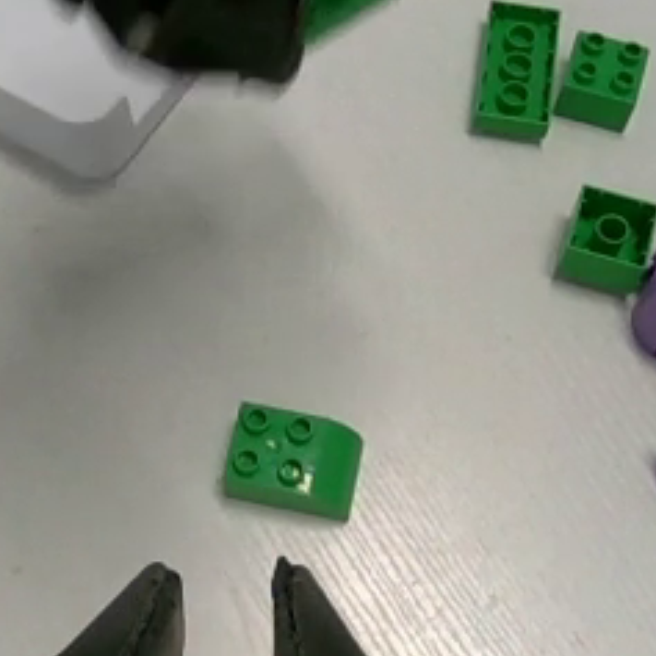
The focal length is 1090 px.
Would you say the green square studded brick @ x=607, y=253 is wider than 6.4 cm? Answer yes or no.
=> no
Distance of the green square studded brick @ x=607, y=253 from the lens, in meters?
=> 0.431 m
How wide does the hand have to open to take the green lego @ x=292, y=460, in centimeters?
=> 4.7 cm
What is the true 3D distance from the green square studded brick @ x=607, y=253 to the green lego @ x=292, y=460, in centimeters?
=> 15.7 cm
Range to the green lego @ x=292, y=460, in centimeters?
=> 39.0 cm
